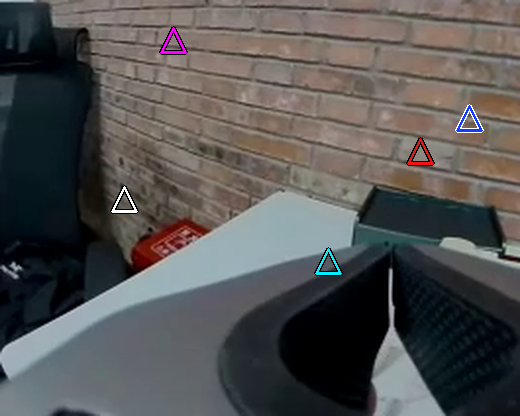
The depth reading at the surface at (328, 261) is 8.6 cm.
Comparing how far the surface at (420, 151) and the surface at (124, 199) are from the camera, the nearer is the surface at (420, 151).
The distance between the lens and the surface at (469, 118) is 42.0 cm.
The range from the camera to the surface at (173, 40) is 84.7 cm.
